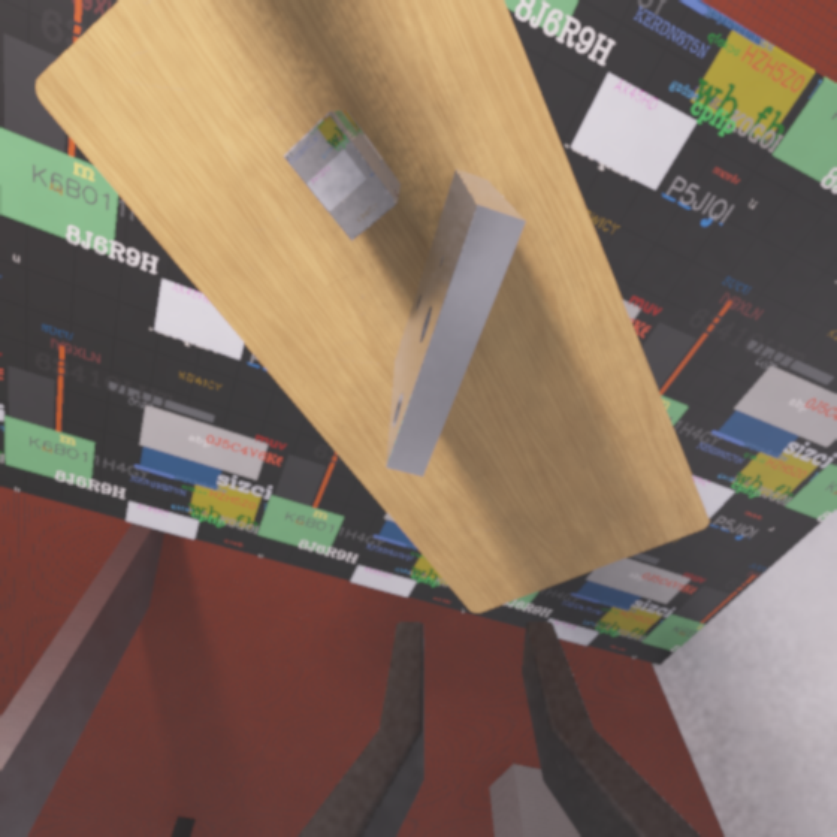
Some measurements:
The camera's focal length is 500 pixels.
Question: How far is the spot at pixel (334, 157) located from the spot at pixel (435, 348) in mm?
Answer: ~128 millimeters

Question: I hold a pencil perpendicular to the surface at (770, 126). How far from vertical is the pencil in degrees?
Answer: ~0 degrees

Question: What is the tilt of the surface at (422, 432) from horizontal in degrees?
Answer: ~0 degrees

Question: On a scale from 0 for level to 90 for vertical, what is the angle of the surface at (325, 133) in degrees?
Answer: ~0 degrees

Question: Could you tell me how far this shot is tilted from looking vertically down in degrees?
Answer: ~32 degrees

